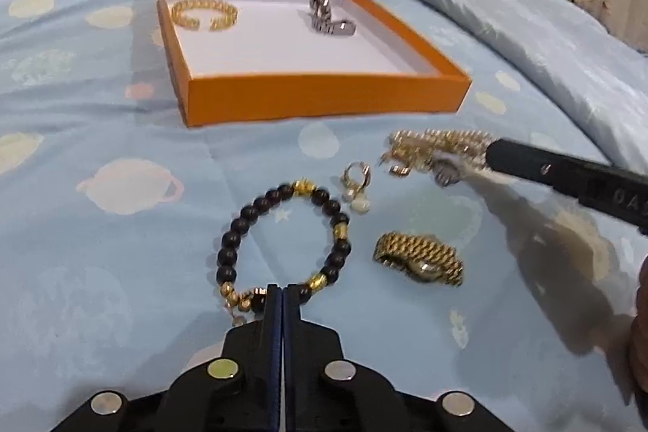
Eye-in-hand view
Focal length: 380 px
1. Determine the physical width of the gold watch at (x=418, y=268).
2.1 cm.
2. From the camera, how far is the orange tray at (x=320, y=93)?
21.1 cm.
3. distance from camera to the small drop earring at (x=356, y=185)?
19.3 cm.
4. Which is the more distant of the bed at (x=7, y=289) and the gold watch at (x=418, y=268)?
The gold watch.
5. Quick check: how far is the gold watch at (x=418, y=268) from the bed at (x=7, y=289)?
17.9 cm.
